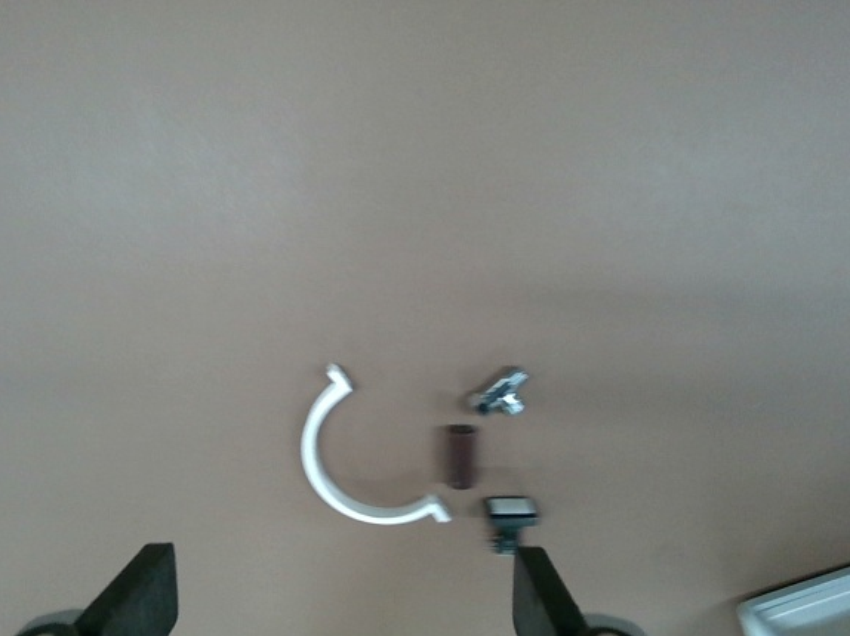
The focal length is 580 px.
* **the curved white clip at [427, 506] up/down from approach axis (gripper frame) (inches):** down: 4.9
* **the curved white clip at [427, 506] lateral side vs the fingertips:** right
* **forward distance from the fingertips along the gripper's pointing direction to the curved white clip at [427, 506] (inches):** 16.6
